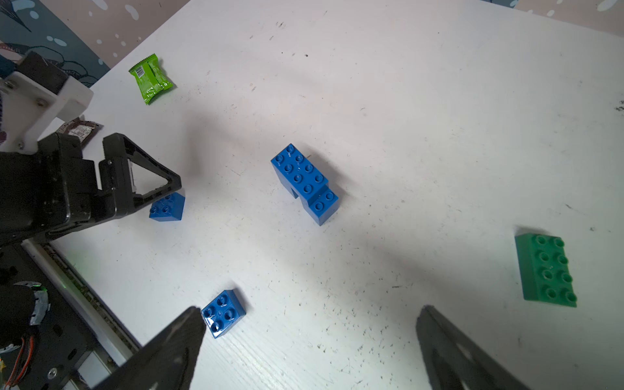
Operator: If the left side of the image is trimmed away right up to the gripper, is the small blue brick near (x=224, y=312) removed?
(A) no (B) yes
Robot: (B)
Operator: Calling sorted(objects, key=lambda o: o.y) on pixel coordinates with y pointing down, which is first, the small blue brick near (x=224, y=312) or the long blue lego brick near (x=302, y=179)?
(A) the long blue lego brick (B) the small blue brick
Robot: (A)
